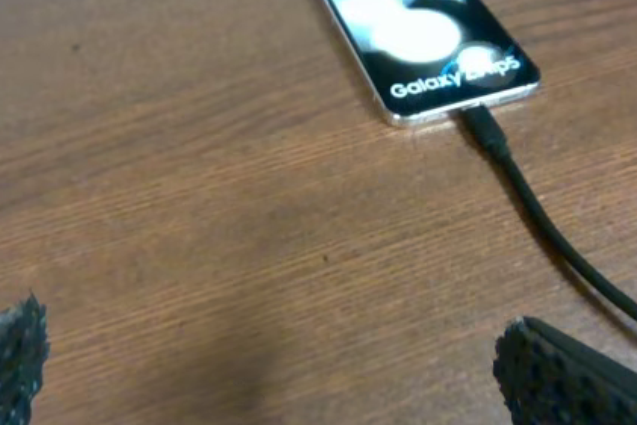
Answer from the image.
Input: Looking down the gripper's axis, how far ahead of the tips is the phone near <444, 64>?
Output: It's 0.141 m.
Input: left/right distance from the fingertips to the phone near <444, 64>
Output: 0.071 m to the right, more or less.
